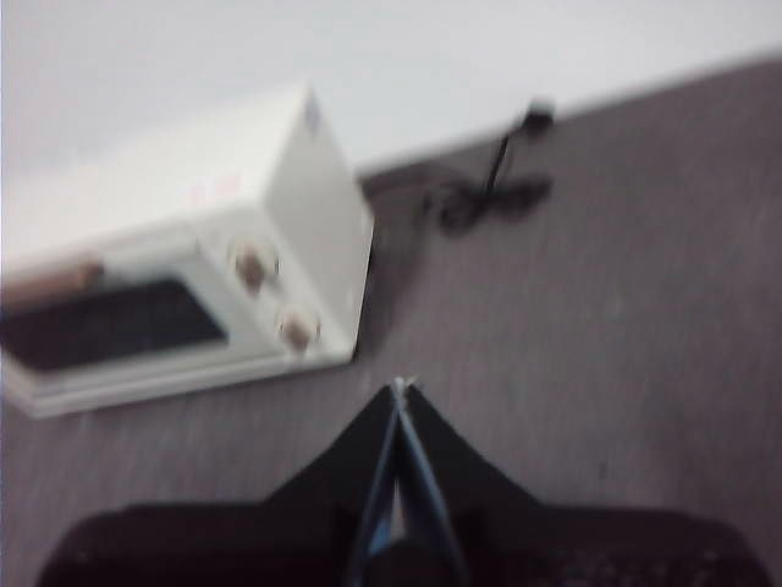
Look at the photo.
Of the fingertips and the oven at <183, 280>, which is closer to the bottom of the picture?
the fingertips

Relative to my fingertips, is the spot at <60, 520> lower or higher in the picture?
lower

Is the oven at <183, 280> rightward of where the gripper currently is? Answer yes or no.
no

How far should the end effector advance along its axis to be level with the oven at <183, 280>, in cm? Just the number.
28.7

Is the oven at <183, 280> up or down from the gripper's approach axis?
down

